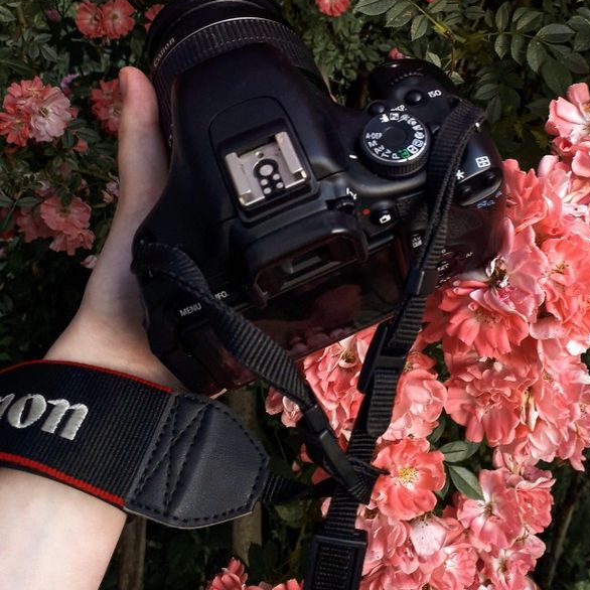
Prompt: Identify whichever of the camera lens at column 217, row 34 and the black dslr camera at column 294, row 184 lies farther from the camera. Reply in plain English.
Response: My answer is the camera lens.

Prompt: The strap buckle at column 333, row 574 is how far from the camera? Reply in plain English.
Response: Roughly 14.9 inches.

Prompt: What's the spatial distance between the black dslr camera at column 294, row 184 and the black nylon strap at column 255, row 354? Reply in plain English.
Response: I'd say 2.2 inches.

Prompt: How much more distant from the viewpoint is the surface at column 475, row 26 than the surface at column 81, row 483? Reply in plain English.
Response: Estimated 3.1 inches.

